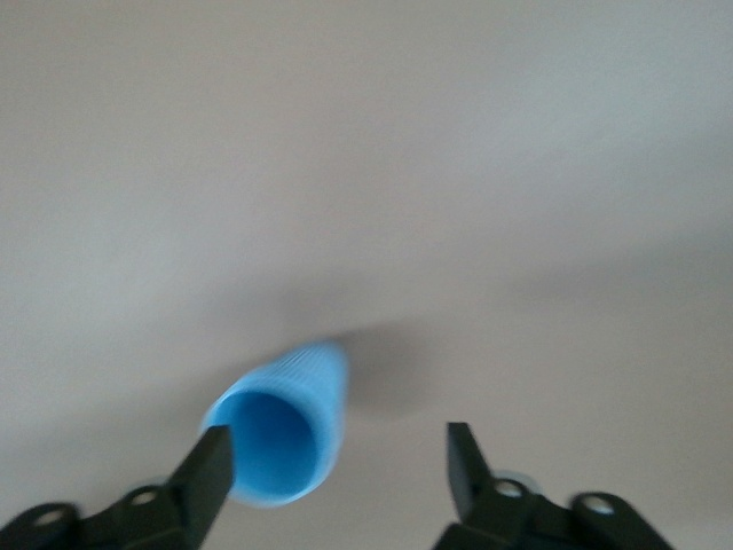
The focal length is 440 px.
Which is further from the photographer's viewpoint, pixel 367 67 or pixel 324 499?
pixel 324 499

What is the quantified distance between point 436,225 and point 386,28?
16.3 cm

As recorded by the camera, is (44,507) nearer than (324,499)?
Yes

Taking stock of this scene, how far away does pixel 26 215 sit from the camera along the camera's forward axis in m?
0.405

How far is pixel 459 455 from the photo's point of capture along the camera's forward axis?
0.131 meters

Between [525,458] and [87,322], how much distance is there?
427 mm

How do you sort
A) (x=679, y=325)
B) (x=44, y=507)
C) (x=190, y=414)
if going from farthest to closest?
1. (x=190, y=414)
2. (x=679, y=325)
3. (x=44, y=507)

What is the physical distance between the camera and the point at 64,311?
418 mm

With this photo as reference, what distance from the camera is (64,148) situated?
0.391 m

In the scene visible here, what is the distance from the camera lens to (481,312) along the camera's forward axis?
0.379 m

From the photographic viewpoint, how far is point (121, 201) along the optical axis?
0.395 meters

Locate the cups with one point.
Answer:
[280, 441]

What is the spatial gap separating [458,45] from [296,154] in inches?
6.20

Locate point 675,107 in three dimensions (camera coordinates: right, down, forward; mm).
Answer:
(239, -133, 343)

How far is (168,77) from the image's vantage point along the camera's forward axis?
37.2 cm

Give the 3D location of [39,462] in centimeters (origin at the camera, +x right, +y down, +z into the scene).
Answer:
(-33.7, 18.9, 44.8)

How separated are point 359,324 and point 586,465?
24.1 centimetres

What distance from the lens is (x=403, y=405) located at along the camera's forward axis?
15.78 inches
